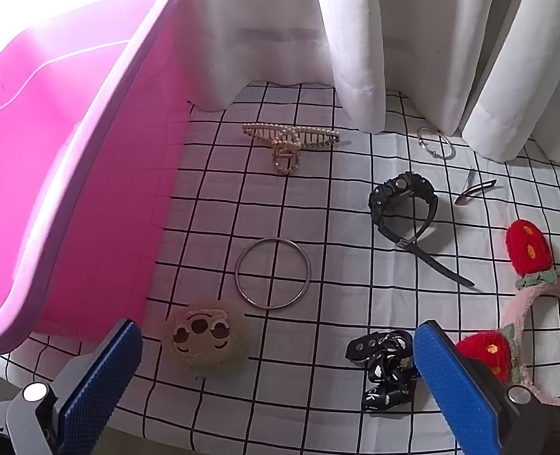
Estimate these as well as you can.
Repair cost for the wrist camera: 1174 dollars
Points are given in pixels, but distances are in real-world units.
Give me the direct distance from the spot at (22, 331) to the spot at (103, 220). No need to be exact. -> Approximately 11 centimeters.
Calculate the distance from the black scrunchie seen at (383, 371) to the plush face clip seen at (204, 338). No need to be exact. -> About 14 centimeters, straight-line.
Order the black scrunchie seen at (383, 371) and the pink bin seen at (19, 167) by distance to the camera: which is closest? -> I'd say the black scrunchie.
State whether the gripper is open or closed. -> The gripper is open.
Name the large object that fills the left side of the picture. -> It is a pink plastic bin.
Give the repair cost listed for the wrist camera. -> 1174 dollars
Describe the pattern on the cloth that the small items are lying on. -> It has a grid of thin black lines on a white background.
